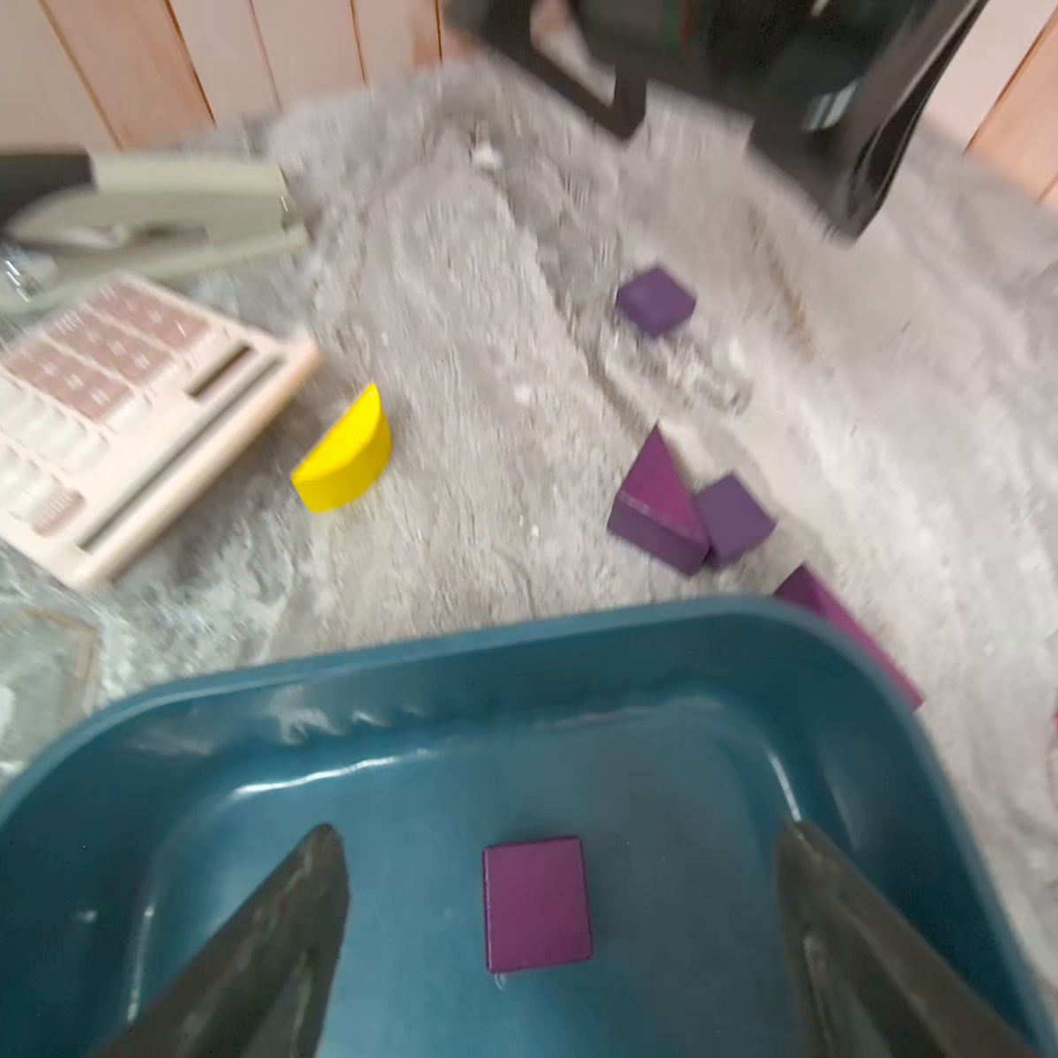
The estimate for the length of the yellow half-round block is 4.6 cm.
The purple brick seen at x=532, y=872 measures 2.9 cm across.
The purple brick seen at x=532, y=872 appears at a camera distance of 16.8 cm.
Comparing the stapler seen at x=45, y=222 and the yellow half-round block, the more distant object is the stapler.
